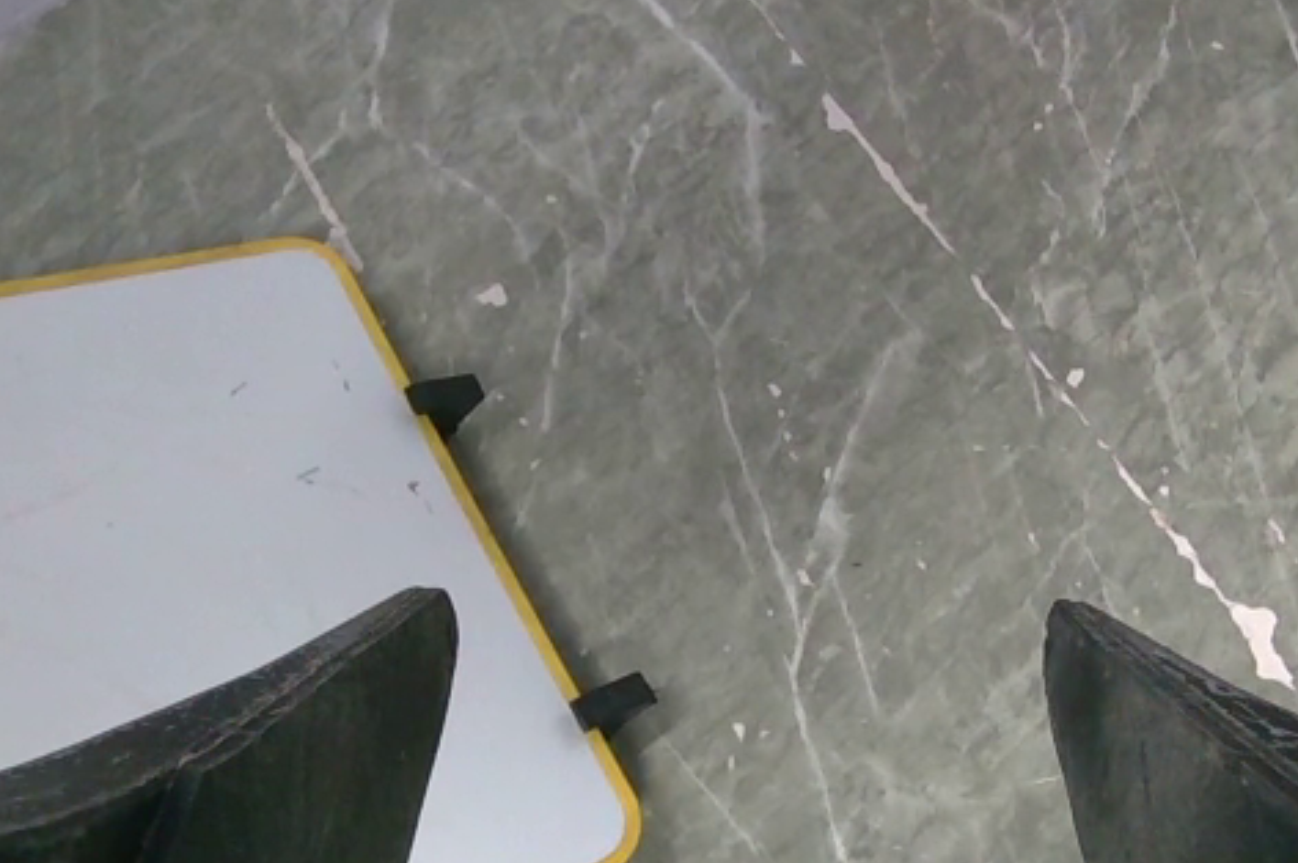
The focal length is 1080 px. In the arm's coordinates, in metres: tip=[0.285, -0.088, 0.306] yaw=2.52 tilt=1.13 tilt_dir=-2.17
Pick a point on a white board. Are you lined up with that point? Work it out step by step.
White board: pixel (127, 534)
Where the gripper would land if lowered straight down: (808, 722)
Offset right in the image ≈ -0.236 m
Offset up in the image ≈ 0.058 m
Image right, in the arm's axes = (cos(yaw), sin(yaw)) = (cos(2.52), sin(2.52)) = (-0.813, 0.582)
Image up, in the arm's axes = (-sin(yaw), cos(yaw)) = (-0.582, -0.813)
Move = offset right × image right + offset up × image up = -0.236 × (-0.813, 0.582) + 0.058 × (-0.582, -0.813) = (0.158, -0.185) m
Target = tip + move = (0.285, -0.088) + (0.158, -0.185) = (0.443, -0.273) m
Length of the move = √(0.158² + (-0.185)²) = 0.243 m
Lined up (within 0.02 m)? 0.243 ≥ 0.02, so no
